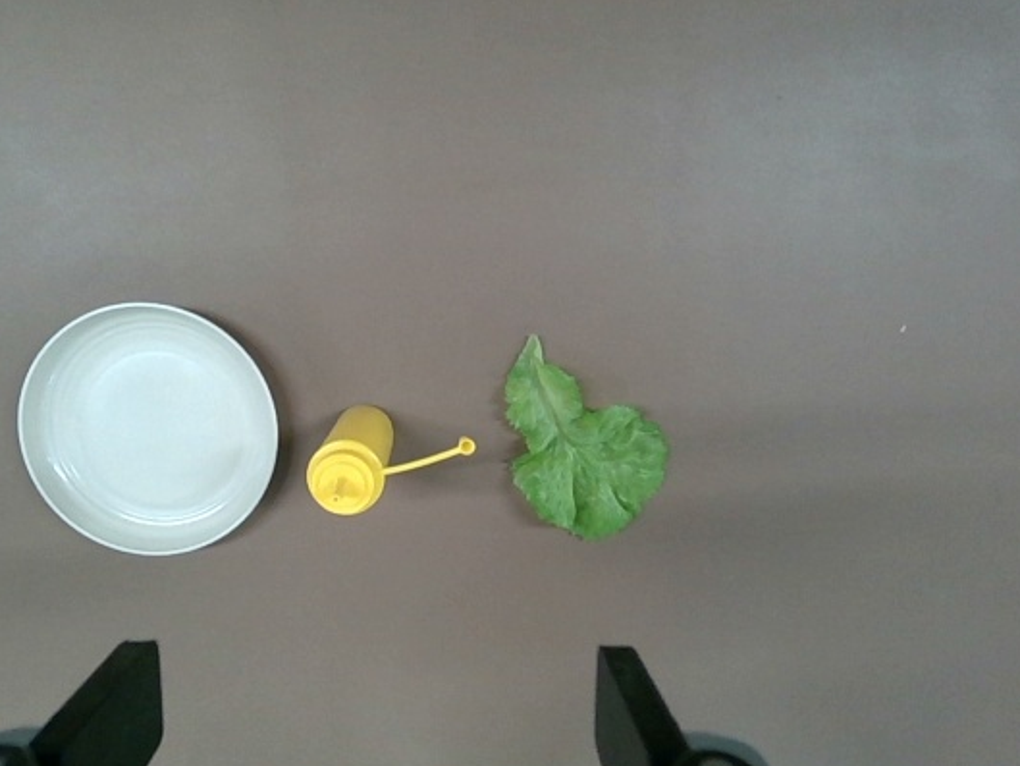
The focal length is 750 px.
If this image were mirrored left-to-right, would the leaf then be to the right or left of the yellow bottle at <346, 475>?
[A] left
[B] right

[A]

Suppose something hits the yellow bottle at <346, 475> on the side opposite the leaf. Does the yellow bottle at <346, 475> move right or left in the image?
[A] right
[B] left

[A]

